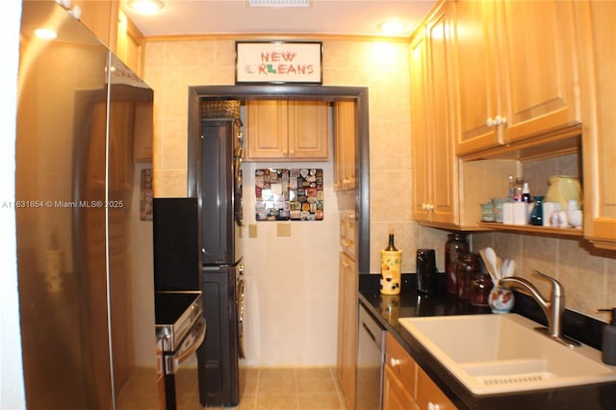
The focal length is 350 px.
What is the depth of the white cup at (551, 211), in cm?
121.6
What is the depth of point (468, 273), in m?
1.88
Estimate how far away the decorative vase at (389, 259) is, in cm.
197.7
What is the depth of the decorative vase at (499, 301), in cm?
159.8
